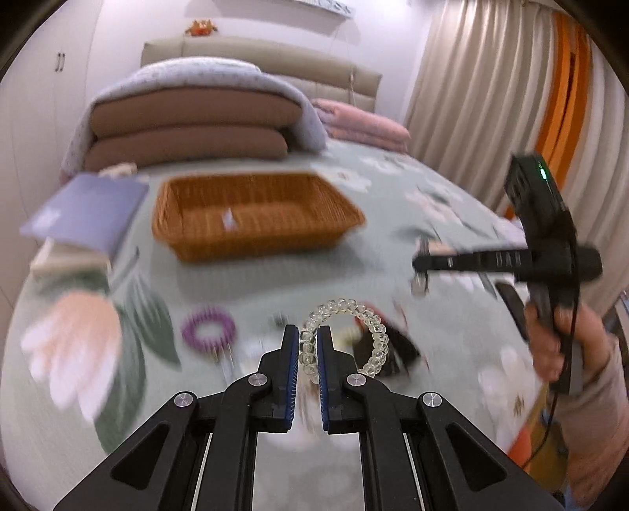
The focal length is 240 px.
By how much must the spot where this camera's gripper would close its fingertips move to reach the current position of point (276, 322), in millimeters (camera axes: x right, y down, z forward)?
(-35, 23, 126)

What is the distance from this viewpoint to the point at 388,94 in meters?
1.847

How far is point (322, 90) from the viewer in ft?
5.010

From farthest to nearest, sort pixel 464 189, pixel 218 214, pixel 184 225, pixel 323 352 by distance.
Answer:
pixel 464 189 → pixel 218 214 → pixel 184 225 → pixel 323 352

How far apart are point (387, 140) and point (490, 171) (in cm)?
87.0

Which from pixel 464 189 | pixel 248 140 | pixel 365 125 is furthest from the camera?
pixel 464 189

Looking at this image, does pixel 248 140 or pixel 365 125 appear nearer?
pixel 248 140

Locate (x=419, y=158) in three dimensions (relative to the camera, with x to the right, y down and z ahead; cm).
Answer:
(105.1, -105.7, 198.5)

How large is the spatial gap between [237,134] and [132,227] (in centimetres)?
42.8

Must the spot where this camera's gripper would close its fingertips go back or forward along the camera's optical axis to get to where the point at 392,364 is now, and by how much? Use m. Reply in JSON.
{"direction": "forward", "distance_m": 0.075}

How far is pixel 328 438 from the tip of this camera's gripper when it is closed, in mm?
120

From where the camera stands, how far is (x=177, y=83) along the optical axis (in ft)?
1.392

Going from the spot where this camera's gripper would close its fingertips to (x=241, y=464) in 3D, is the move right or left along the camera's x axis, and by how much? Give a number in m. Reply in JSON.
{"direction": "left", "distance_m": 0.016}

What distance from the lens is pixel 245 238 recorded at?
0.879ft

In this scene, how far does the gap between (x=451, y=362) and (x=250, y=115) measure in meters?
0.744

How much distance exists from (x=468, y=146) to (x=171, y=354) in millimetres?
2165

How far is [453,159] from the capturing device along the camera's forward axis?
163.3cm

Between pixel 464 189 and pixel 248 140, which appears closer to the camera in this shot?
pixel 248 140

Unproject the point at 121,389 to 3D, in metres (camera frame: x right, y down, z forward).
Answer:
(-0.173, 0.111, 0.152)

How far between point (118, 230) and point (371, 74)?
7.239ft

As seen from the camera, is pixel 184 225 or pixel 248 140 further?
pixel 248 140

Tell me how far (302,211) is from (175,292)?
270 mm

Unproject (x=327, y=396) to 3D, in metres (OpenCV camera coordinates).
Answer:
(0.006, 0.043, 0.074)

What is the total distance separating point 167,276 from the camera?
0.875ft

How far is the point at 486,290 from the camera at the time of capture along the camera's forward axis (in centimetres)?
40.3

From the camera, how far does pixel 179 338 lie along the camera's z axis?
212 mm

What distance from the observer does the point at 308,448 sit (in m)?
0.162
